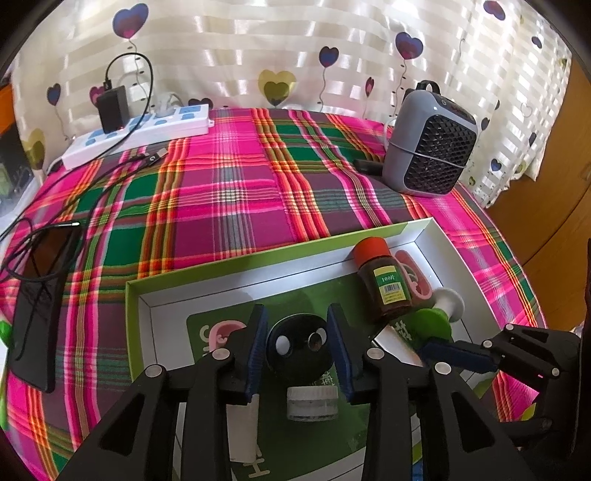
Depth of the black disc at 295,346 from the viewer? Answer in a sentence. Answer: The black disc at 295,346 has a depth from the camera of 11.4 centimetres.
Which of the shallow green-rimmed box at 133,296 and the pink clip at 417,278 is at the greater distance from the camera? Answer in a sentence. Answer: Of the shallow green-rimmed box at 133,296 and the pink clip at 417,278, the camera is farther from the pink clip.
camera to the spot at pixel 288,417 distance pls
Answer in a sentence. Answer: The spot at pixel 288,417 has a depth from the camera of 9.6 centimetres.
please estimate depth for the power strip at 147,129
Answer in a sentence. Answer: In camera coordinates, the power strip at 147,129 has a depth of 23.0 centimetres.
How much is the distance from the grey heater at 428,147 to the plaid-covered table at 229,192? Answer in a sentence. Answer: The 3D distance between the grey heater at 428,147 and the plaid-covered table at 229,192 comes to 21.1 centimetres.
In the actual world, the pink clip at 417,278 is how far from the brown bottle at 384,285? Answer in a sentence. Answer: From the pink clip at 417,278 to the brown bottle at 384,285 it is 4.9 centimetres.
